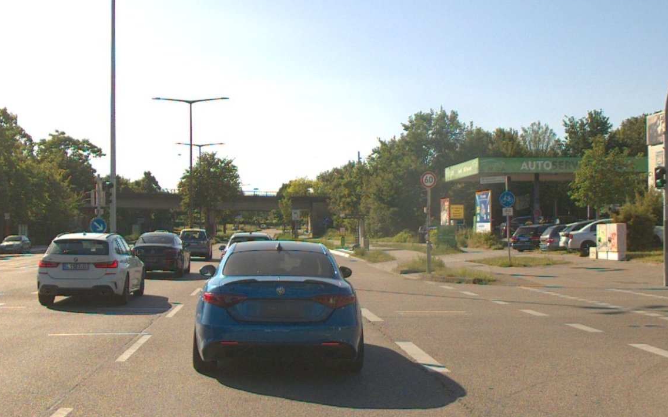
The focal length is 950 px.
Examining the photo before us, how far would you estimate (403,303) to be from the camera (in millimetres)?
20796

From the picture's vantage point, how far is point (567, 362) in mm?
11651

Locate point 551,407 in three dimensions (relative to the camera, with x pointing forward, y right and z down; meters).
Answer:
(8.56, 1.95, 1.70)

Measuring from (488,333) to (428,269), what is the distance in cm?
1874

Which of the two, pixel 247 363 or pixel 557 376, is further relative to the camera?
pixel 557 376

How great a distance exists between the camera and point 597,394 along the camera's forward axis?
926 cm

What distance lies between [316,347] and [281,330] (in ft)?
1.23

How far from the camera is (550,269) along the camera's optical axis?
34908mm

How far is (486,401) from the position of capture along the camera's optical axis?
8.89 meters

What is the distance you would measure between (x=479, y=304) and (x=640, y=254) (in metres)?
19.2

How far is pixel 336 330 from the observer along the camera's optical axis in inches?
369

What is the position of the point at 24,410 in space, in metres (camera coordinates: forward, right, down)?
(8.00, -2.65, 1.65)

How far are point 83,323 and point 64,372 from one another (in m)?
5.38

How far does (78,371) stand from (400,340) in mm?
5096

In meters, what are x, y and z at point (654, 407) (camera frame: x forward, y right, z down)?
(8.60, 2.86, 1.71)

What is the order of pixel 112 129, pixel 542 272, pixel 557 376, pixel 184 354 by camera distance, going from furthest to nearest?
1. pixel 112 129
2. pixel 542 272
3. pixel 184 354
4. pixel 557 376

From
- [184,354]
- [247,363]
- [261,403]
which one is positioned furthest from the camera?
[184,354]

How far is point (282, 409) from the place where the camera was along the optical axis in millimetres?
8284

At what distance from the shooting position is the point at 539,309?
19.4m

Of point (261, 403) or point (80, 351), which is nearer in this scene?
point (261, 403)

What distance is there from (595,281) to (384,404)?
2151 centimetres

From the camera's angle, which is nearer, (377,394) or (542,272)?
(377,394)

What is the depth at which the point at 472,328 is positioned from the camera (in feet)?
50.7
